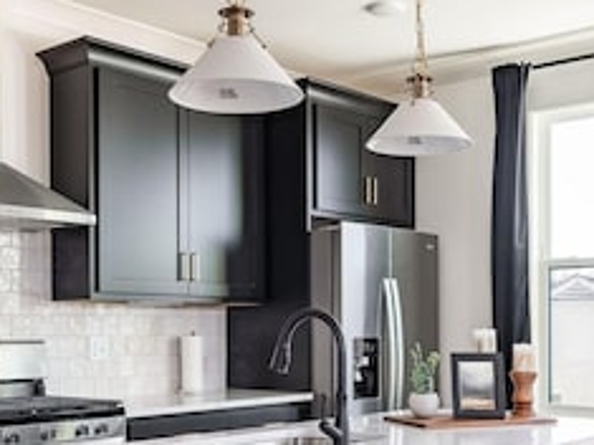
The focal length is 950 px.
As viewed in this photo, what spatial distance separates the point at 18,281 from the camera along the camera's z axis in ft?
14.2

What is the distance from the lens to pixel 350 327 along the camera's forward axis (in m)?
4.90

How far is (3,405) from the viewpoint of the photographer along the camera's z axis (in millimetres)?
3745

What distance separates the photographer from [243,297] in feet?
16.5

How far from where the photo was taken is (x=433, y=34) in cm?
518

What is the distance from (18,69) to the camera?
4431mm

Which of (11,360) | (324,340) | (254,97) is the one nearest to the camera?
(254,97)

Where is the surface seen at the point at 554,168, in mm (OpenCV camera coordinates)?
(1453, -295, 5420)

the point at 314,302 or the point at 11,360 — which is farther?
the point at 314,302

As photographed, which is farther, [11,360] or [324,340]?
[324,340]

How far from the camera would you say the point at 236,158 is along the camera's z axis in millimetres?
5143

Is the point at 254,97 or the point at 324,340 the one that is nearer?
the point at 254,97

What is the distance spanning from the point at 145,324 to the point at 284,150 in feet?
3.99

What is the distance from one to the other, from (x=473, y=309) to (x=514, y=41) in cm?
150

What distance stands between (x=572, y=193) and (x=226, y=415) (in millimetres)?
2331

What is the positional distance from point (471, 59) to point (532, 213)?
95 cm

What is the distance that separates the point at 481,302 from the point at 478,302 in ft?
0.06

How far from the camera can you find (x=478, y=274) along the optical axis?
5511 mm

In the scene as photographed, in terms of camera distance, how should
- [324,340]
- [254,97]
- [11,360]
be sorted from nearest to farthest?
[254,97]
[11,360]
[324,340]

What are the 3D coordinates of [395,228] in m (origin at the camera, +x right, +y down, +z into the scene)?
(0.57, 0.05, 5.49)

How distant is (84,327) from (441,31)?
7.87 feet

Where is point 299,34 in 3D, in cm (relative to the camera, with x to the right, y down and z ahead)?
(1, -97, 513)

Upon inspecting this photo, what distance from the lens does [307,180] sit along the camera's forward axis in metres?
5.10
